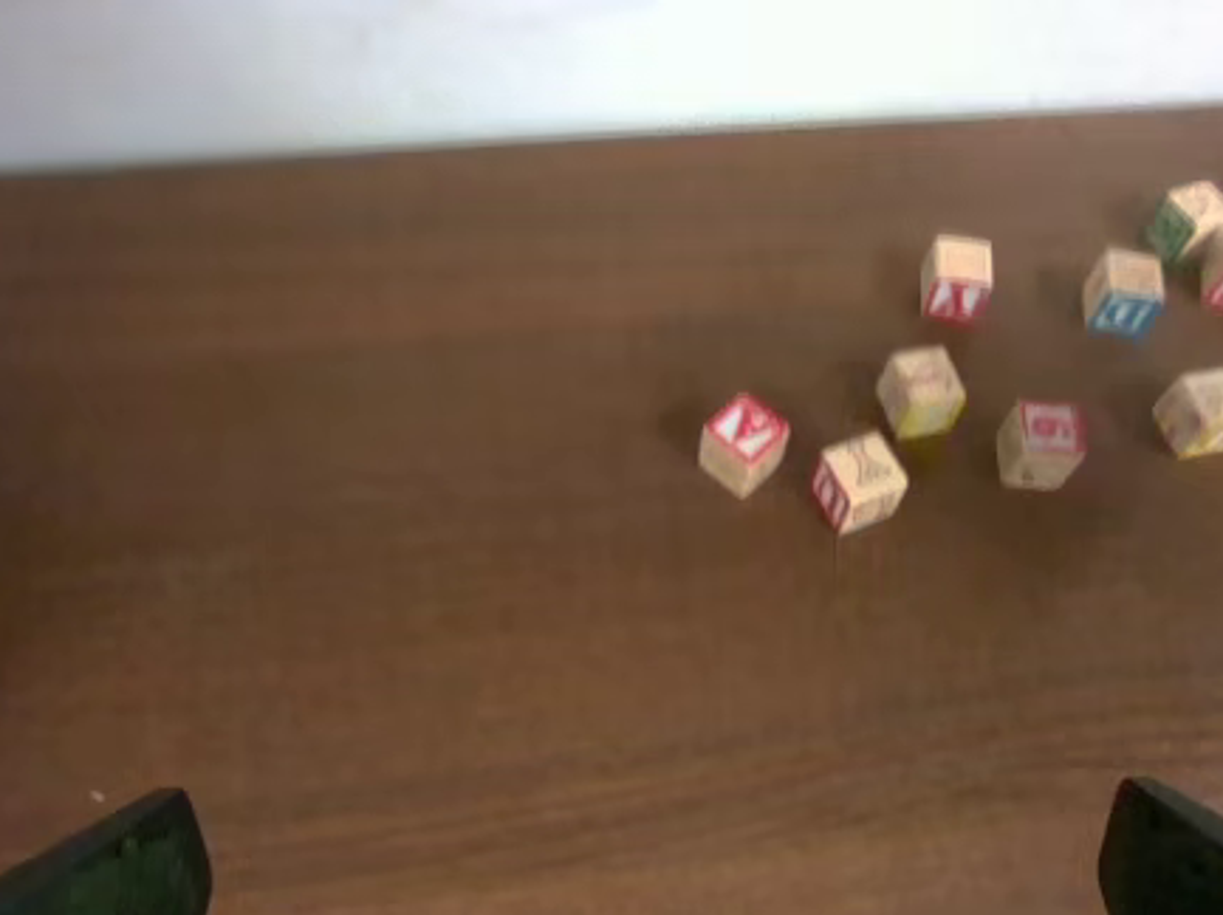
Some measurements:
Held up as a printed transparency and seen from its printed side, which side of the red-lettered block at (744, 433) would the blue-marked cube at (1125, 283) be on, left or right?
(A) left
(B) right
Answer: B
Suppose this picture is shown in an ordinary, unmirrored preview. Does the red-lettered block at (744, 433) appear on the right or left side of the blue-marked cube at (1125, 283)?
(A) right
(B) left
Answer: B
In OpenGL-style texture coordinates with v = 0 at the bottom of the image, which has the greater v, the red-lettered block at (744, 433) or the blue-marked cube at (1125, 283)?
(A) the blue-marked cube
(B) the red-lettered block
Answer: A
